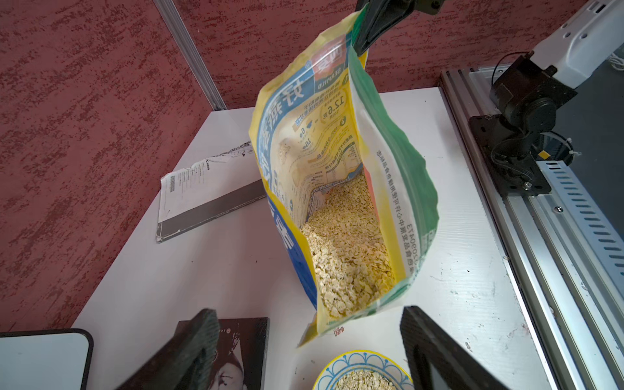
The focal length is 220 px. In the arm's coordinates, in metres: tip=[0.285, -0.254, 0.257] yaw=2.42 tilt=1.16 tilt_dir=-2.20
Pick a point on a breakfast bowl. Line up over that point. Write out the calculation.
Breakfast bowl: at (354, 360)
Where the gripper would land: (345, 358)
Error right in the image ≈ 0.009 m
Error up in the image ≈ -0.001 m
Image right, in the arm's axes = (cos(yaw), sin(yaw)) = (cos(2.42), sin(2.42)) = (-0.751, 0.661)
Image up, in the arm's axes = (-sin(yaw), cos(yaw)) = (-0.661, -0.751)
Move = error right × image right + error up × image up = 0.009 × (-0.751, 0.661) + (-0.001) × (-0.661, -0.751) = (-0.006, 0.007) m
Target = tip + move = (0.285, -0.254) + (-0.006, 0.007) = (0.279, -0.247) m
Length of the move = √((-0.006)² + 0.007²) = 0.009 m
Lined up before moving (within 0.02 m)? 0.009 < 0.02, so yes
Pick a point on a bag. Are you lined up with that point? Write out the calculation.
Bag: at (323, 132)
Where the gripper would land: (345, 358)
Error right in the image ≈ 0.006 m (measured in the arm's xy plane; from this camera angle, the point appears left of the landing spot)
Error up in the image ≈ 0.173 m
Image right, in the arm's axes = (cos(yaw), sin(yaw)) = (cos(2.42), sin(2.42)) = (-0.751, 0.661)
Image up, in the arm's axes = (-sin(yaw), cos(yaw)) = (-0.661, -0.751)
Move = error right × image right + error up × image up = 0.006 × (-0.751, 0.661) + 0.173 × (-0.661, -0.751) = (-0.119, -0.126) m
Target = tip + move = (0.285, -0.254) + (-0.119, -0.126) = (0.166, -0.380) m
Length of the move = √((-0.119)² + (-0.126)²) = 0.173 m
Lined up (within 0.02 m)? 0.173 ≥ 0.02, so no
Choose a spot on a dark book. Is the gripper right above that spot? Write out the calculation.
Dark book: at (239, 363)
Where the gripper would land: (345, 358)
Error right in the image ≈ -0.145 m
Error up in the image ≈ -0.001 m
Image right, in the arm's axes = (cos(yaw), sin(yaw)) = (cos(2.42), sin(2.42)) = (-0.751, 0.661)
Image up, in the arm's axes = (-sin(yaw), cos(yaw)) = (-0.661, -0.751)
Move = error right × image right + error up × image up = -0.145 × (-0.751, 0.661) + (-0.001) × (-0.661, -0.751) = (0.110, -0.095) m
Target = tip + move = (0.285, -0.254) + (0.110, -0.095) = (0.395, -0.349) m
Length of the move = √(0.110² + (-0.095)²) = 0.145 m
Lined up (within 0.02 m)? 0.145 ≥ 0.02, so no
